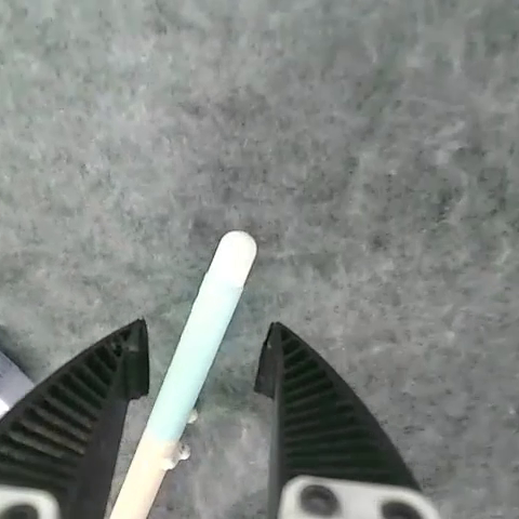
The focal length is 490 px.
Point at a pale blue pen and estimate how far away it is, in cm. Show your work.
Position in the image: (220, 291)
Endpoints: (167, 371), (203, 385)
Size in the image = sqrt((203 - 167)**2 + (385 - 371)**2) = 39 px
Physical size ~ 1.2 cm
Depth = focal length * physical size / size in the image = 490 * 1.2 / 39 = 15.1 cm
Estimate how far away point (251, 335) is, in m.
0.16
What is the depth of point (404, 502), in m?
0.07
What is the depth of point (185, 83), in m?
0.14
